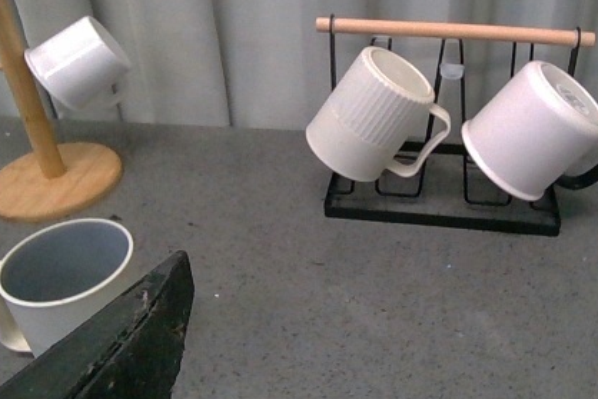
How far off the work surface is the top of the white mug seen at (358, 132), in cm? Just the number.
16.1
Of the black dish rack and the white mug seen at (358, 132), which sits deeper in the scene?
black dish rack
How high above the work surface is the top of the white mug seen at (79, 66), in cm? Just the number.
16.8
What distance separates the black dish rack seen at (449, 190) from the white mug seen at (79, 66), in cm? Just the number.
37.9
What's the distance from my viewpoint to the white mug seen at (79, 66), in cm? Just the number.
52.6
